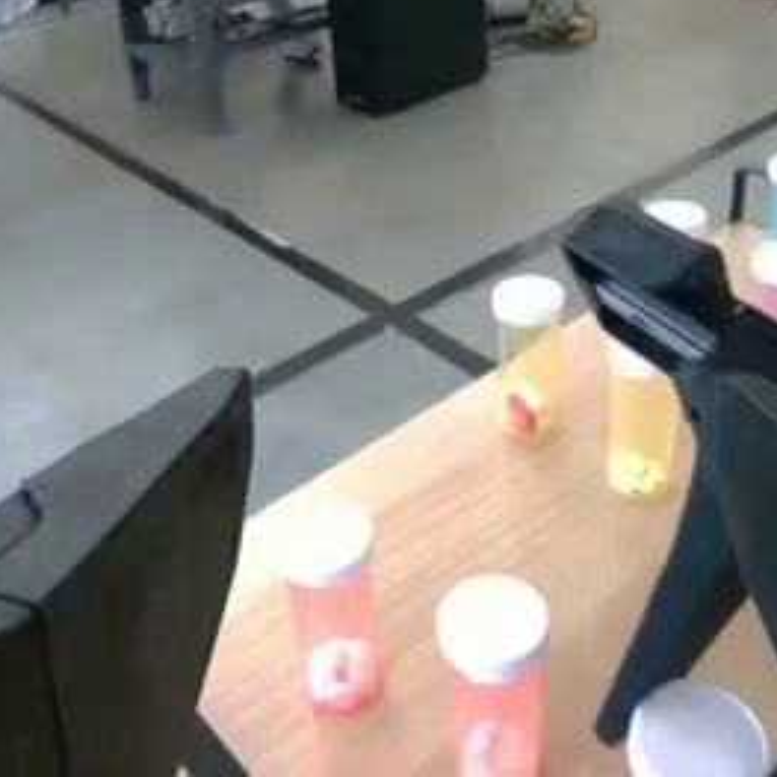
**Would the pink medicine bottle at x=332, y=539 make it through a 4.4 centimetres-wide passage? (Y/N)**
Y

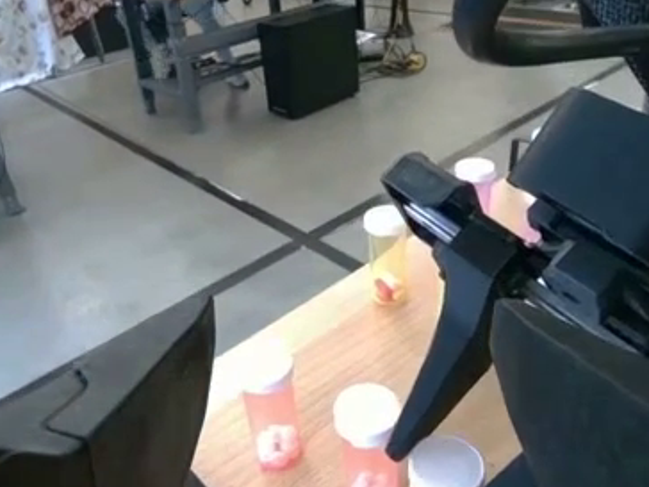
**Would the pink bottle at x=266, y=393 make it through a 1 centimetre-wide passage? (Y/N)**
N

